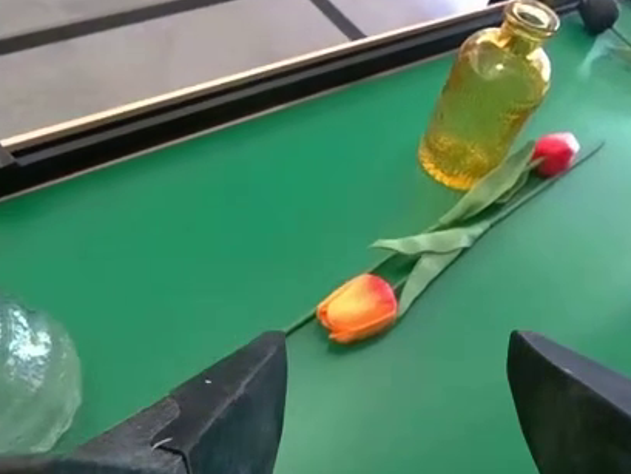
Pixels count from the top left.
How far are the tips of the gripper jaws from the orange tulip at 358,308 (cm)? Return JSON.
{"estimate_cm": 17.5}
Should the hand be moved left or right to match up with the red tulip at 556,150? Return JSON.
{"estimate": "right"}
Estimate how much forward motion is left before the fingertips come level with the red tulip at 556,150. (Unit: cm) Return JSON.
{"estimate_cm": 30.5}
